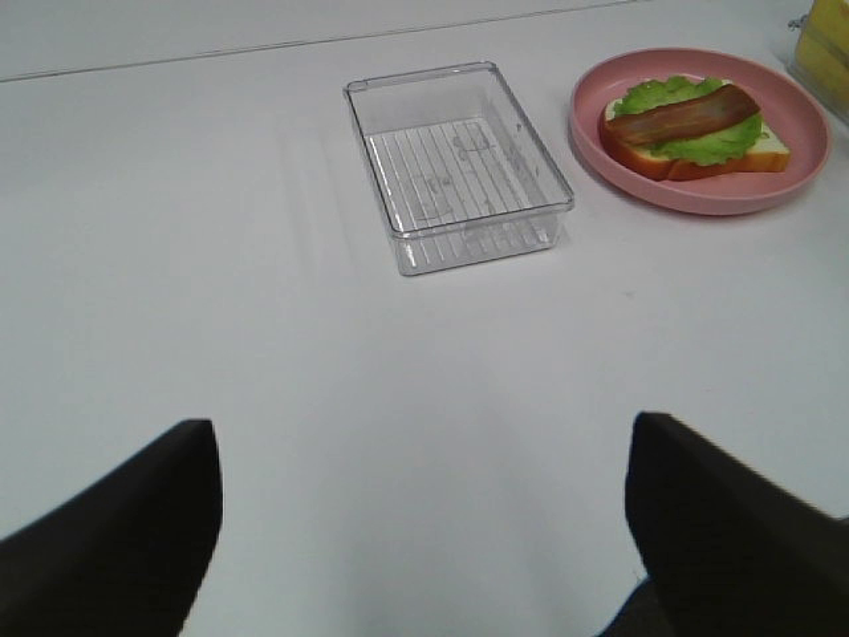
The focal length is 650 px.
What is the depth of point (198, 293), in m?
0.463
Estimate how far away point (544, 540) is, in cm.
35.2
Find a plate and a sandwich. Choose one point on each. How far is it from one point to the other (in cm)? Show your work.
Plate: at (793, 116), depth ≈ 56.9 cm
Sandwich: at (679, 129), depth ≈ 53.7 cm
Difference in the image plane ≈ 11.2 cm
Depth difference = 56.9 - 53.7 = 3.2 cm
Straight-line distance = √(difference in the image plane² + depth difference²) = √(11.2² + 3.2²) = 11.6 cm
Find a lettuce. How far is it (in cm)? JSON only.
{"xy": [718, 146], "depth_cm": 52.9}
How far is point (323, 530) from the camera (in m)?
0.355
